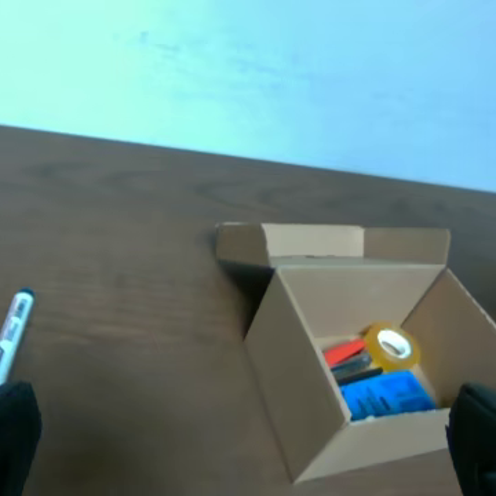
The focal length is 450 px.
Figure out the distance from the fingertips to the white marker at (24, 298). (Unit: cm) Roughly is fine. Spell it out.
thirty-four centimetres
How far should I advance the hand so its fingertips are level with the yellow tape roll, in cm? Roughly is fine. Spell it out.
twenty-nine centimetres
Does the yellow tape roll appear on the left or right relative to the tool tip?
right
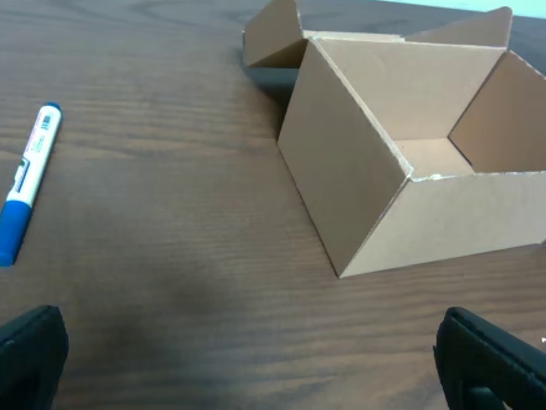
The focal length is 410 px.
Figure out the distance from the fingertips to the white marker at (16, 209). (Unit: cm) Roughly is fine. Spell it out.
twenty centimetres
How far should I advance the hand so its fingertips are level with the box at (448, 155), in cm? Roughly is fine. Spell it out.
twenty-nine centimetres
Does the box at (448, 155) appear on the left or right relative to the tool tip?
right
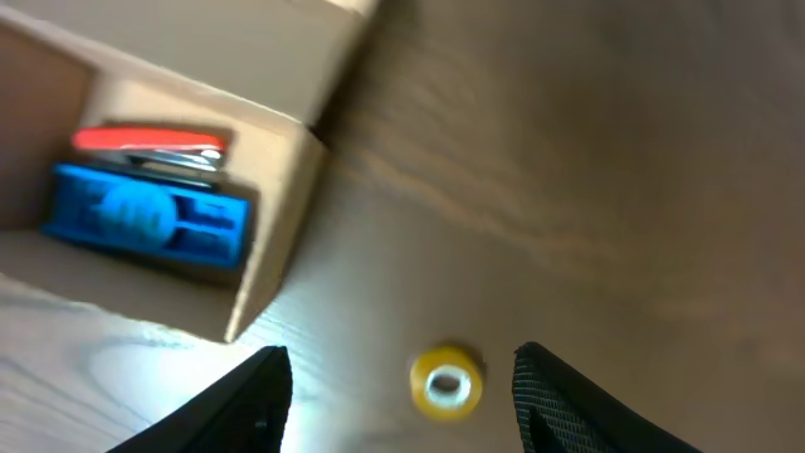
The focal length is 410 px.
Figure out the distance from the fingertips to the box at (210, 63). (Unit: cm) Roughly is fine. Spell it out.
twenty-two centimetres
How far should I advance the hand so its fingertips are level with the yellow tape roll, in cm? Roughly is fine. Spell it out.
eighteen centimetres
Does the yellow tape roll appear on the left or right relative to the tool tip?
right
